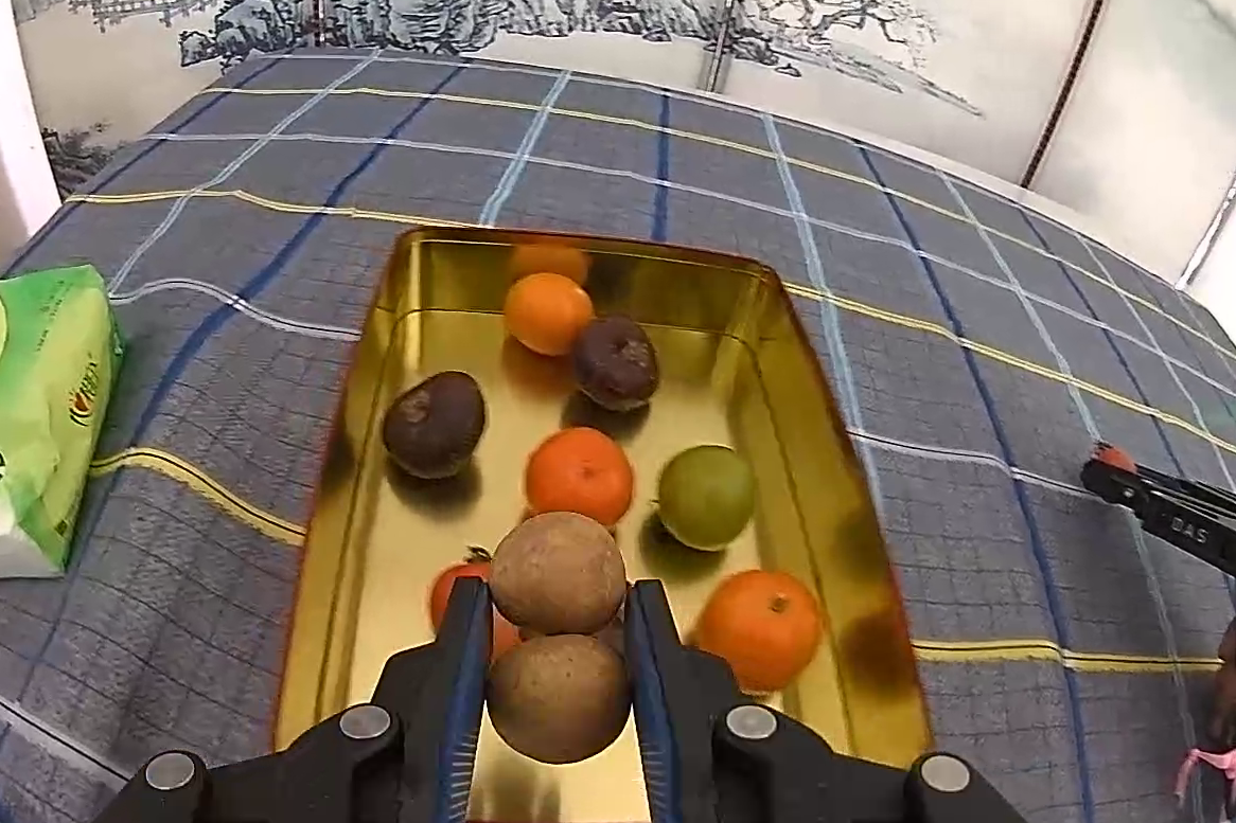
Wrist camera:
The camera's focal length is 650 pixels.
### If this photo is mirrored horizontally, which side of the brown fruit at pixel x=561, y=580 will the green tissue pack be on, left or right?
right

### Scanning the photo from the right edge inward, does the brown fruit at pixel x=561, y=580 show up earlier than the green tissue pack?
yes

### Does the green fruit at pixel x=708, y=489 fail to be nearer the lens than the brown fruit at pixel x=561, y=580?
yes

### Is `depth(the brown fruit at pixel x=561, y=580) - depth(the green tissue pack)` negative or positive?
negative

